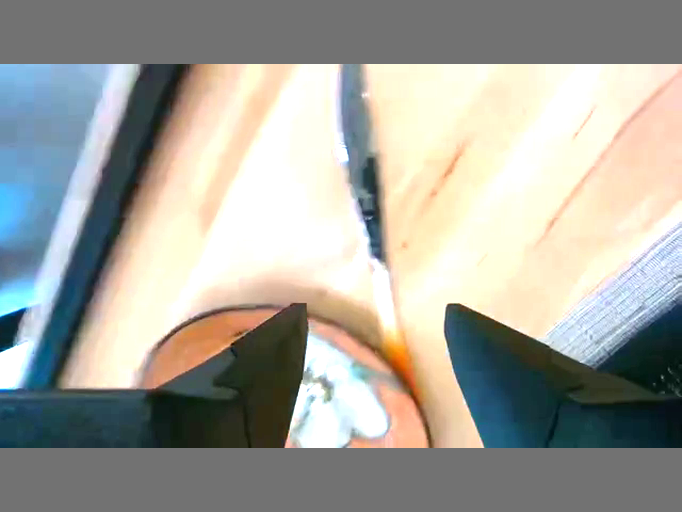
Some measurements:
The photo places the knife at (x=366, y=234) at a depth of 207 millimeters.
